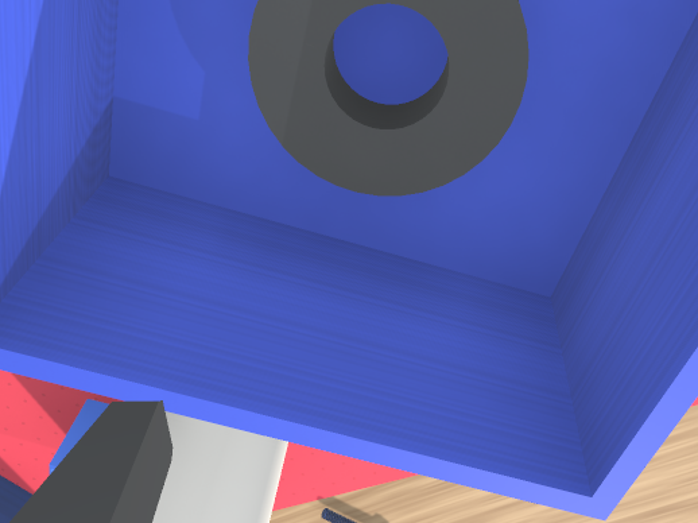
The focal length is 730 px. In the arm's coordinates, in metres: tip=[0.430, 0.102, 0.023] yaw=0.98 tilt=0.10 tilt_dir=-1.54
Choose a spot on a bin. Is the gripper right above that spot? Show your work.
Bin: pixel (344, 302)
Spot straight below the gripper: (443, 152)
Offset right in the image ~ -0.027 m
Offset up in the image ~ -0.040 m
Image right, in the arm's axes = (cos(yaw), sin(yaw)) = (cos(0.98), sin(0.98)) = (0.557, 0.830)
Image up, in the arm's axes = (-sin(yaw), cos(yaw)) = (-0.830, 0.557)
Move = offset right * image right + offset up * image up = -0.027 * (0.557, 0.830) + (-0.040) * (-0.830, 0.557) = (0.018, -0.045) m
Target = tip + move = (0.430, 0.102) + (0.018, -0.045) = (0.448, 0.057) m
Length of the move = sqrt(0.018**2 + (-0.045)**2) = 0.048 m
Lined up (within 0.02 m)? 0.048 >= 0.02, so no
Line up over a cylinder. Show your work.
Cylinder: pixel (208, 522)
Spot straight below the gripper: (443, 152)
Offset right in the image ~ -0.064 m
Offset up in the image ~ -0.091 m
Image right, in the arm's axes = (cos(yaw), sin(yaw)) = (cos(0.98), sin(0.98)) = (0.557, 0.830)
Image up, in the arm's axes = (-sin(yaw), cos(yaw)) = (-0.830, 0.557)
Move = offset right * image right + offset up * image up = -0.064 * (0.557, 0.830) + (-0.091) * (-0.830, 0.557) = (0.040, -0.104) m
Target = tip + move = (0.430, 0.102) + (0.040, -0.104) = (0.470, -0.002) m
Length of the move = sqrt(0.040**2 + (-0.104)**2) = 0.111 m
Lined up before moving (within 0.02 m)? 0.111 >= 0.02, so no
